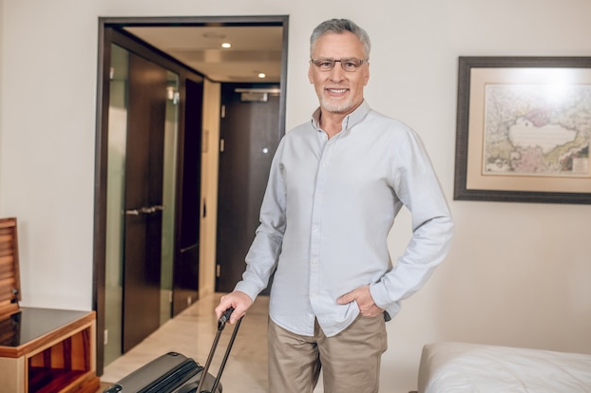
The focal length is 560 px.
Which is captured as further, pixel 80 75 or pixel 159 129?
pixel 159 129

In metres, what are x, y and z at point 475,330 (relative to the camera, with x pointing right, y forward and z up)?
(0.94, 2.93, -0.71)

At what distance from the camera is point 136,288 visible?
3965mm

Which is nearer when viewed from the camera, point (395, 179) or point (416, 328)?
point (395, 179)

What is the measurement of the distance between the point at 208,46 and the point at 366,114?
2.70 metres

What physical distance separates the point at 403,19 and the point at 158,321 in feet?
9.73

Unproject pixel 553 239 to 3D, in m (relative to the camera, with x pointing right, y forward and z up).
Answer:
(1.32, 2.86, -0.22)

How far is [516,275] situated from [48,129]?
8.88 ft

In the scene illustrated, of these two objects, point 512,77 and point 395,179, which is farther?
point 512,77

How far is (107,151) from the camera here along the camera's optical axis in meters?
3.27

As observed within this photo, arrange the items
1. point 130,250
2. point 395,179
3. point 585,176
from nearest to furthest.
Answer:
point 395,179
point 585,176
point 130,250

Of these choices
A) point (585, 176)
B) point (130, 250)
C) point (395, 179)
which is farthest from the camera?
point (130, 250)

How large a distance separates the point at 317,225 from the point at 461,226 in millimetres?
1500

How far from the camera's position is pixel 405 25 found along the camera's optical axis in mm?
2900

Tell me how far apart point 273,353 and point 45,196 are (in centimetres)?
211

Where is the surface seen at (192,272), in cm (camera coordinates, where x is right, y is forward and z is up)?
(-98, 531, -73)

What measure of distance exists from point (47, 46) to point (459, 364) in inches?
109

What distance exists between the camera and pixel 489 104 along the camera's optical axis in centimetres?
284

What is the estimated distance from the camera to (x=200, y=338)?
166 inches

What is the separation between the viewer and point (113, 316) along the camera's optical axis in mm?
3661

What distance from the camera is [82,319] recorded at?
2971mm

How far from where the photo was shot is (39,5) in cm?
319

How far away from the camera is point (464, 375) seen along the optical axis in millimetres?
1794
